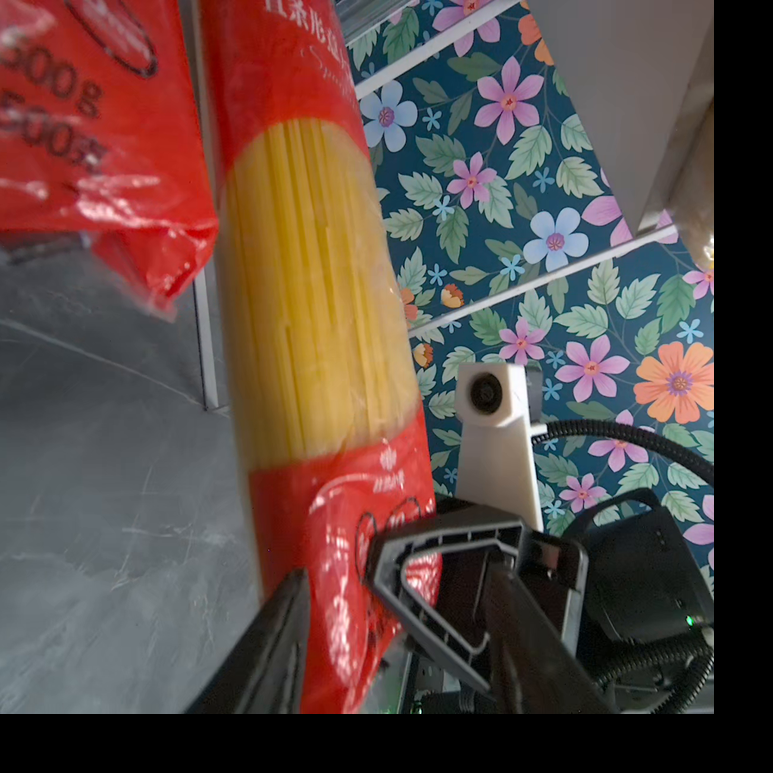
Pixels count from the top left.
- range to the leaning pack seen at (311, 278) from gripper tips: 3.4 inches
